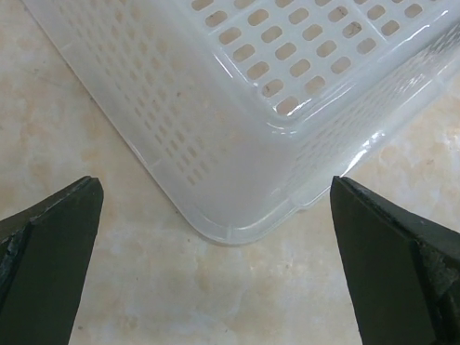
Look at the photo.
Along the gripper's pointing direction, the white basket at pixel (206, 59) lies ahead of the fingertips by 0.048 meters.
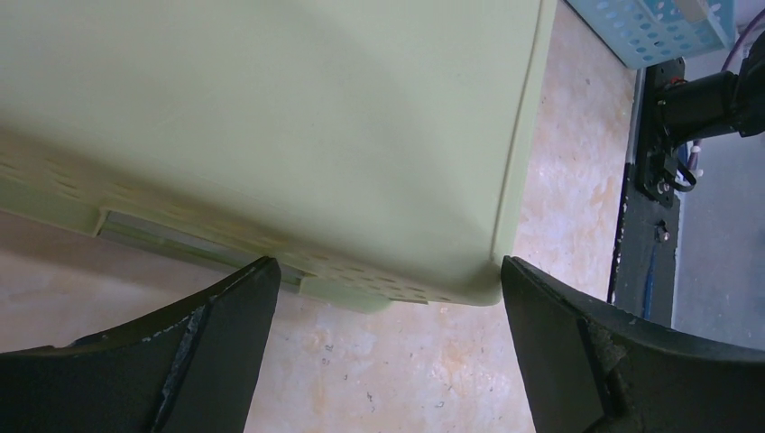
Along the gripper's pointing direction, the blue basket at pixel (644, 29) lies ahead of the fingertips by 0.275 meters.
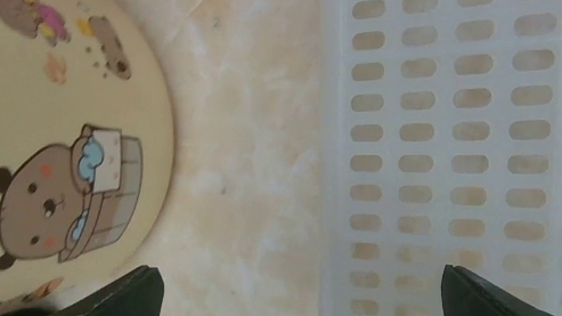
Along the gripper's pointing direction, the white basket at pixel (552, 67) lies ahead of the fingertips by 0.111 meters.
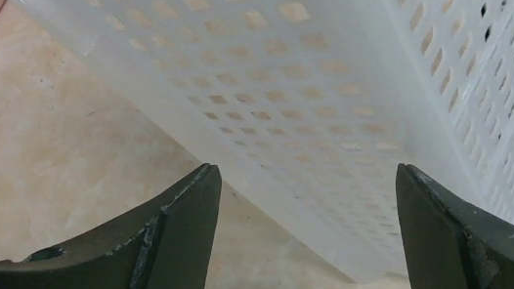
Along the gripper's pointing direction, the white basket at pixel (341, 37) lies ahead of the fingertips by 0.020 meters.
